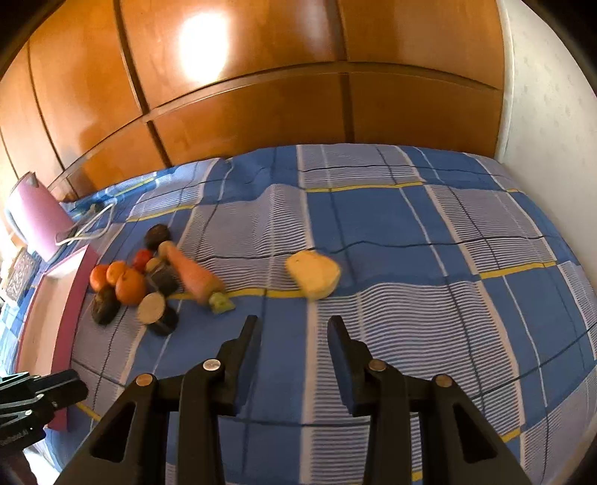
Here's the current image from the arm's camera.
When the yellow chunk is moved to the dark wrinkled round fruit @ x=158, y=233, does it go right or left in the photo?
Left.

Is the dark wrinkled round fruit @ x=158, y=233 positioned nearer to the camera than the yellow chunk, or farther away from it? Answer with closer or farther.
Farther.

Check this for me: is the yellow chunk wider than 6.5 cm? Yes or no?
No.

